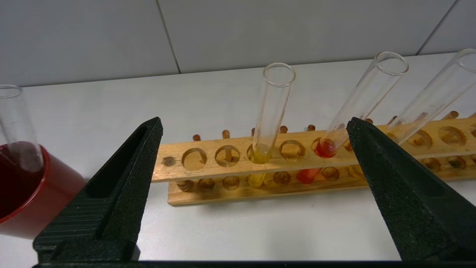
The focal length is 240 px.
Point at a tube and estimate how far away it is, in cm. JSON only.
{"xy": [455, 79], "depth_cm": 14.2}
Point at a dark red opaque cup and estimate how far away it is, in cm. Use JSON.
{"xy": [38, 194], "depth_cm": 20.5}
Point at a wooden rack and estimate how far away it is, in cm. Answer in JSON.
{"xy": [205, 168], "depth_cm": 21.4}
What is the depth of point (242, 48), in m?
0.372
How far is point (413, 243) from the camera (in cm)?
7.5
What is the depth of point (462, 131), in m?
0.228
